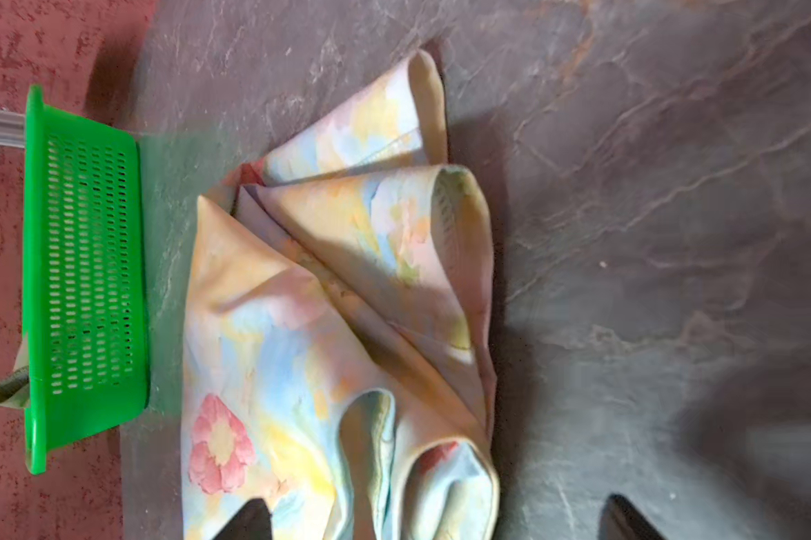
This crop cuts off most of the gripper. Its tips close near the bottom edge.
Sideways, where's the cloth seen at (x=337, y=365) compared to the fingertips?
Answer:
Around 2.4 centimeters to the left.
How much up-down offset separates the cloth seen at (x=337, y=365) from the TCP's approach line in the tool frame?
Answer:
0.4 centimeters up.
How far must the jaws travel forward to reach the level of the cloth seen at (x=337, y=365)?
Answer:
About 4.3 centimeters.
